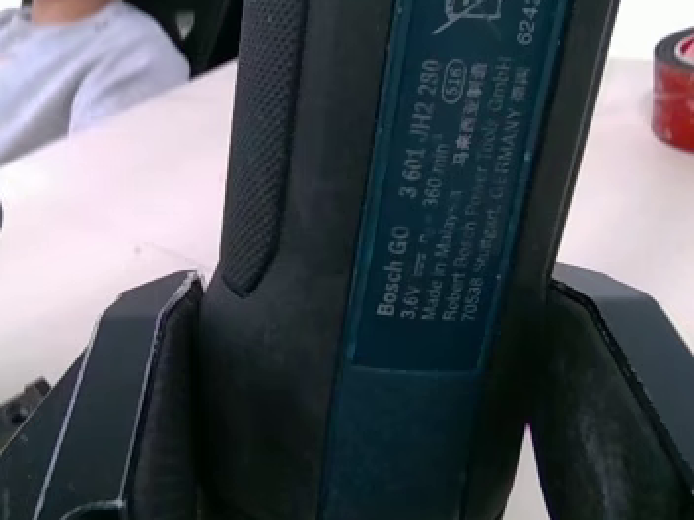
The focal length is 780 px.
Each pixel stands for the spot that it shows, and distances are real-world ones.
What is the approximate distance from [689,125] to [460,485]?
0.408 meters

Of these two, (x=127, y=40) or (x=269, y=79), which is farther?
(x=127, y=40)

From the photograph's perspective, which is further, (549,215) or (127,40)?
(127,40)

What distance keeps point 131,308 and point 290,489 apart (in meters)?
0.025

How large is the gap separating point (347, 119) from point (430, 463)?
3.6 centimetres

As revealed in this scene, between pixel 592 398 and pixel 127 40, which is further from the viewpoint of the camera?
pixel 127 40

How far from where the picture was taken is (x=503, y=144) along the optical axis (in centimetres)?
6.9

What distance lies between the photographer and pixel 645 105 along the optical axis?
0.506 m

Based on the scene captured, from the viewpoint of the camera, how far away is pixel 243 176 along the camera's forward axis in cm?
7.4

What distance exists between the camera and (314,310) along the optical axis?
0.073m

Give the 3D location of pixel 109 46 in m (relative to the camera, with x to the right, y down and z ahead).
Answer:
(-0.282, -0.255, 0.901)

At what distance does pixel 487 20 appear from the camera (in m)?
0.065

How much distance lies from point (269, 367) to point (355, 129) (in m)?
0.025

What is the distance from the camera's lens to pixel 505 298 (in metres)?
0.075

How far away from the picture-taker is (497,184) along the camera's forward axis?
7.0cm

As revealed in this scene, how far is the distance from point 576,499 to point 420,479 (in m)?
0.015

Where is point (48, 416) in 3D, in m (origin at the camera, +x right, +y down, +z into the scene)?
(-0.025, 0.013, 0.064)

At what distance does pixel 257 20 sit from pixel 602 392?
0.149 feet

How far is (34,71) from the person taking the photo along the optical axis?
35.57 inches

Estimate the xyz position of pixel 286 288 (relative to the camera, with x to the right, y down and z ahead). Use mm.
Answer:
(-6, 3, 73)

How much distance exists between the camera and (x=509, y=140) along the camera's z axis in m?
0.069
